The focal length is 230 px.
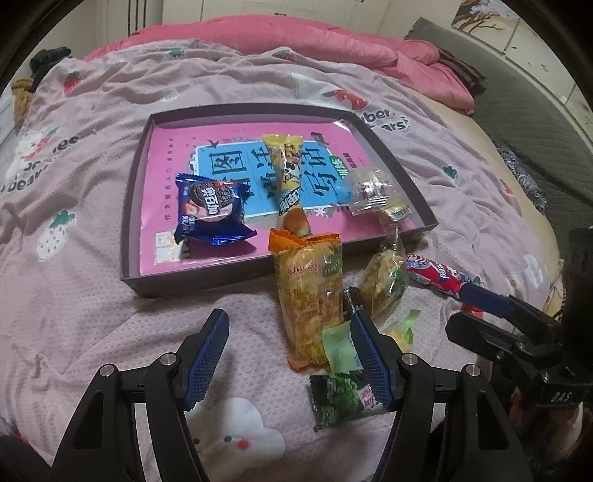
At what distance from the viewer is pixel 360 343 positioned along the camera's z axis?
0.101 meters

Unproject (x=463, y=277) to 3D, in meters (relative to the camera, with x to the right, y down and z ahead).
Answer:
(0.190, 0.026, 0.200)

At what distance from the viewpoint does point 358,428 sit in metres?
0.135

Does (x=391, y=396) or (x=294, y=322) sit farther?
(x=294, y=322)

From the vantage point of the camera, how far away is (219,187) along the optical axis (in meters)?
0.182

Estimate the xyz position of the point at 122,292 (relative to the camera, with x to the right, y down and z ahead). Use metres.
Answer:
(-0.131, 0.030, 0.141)

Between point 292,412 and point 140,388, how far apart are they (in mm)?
112

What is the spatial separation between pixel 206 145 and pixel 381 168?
23.0 centimetres

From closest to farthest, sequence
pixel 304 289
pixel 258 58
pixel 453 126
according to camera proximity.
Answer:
1. pixel 304 289
2. pixel 258 58
3. pixel 453 126

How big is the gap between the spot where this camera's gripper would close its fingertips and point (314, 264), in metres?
0.032

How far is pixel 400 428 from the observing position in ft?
0.147

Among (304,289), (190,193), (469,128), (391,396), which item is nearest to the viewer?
(391,396)

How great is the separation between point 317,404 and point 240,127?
31.4 cm

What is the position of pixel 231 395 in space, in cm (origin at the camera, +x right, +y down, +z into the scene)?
(-4.1, 9.7, 13.1)

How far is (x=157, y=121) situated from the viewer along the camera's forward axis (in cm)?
22.1

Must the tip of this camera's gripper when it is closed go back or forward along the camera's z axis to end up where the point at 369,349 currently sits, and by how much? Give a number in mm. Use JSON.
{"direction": "back", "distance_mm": 42}

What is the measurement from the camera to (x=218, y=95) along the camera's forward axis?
0.286 metres

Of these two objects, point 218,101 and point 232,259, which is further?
point 218,101

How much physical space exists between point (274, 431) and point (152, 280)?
133 millimetres

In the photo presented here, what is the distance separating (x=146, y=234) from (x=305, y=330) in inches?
5.99

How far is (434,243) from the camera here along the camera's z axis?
24.1 centimetres

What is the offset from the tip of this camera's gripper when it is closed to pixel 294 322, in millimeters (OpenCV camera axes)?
(2, 7, 5)

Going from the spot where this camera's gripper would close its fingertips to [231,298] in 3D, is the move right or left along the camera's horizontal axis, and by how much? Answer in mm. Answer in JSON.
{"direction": "left", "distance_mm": 43}

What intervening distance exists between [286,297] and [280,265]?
0.79 inches

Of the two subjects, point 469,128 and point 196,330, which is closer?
point 196,330

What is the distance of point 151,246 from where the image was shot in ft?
0.543

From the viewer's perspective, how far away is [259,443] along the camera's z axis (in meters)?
0.118
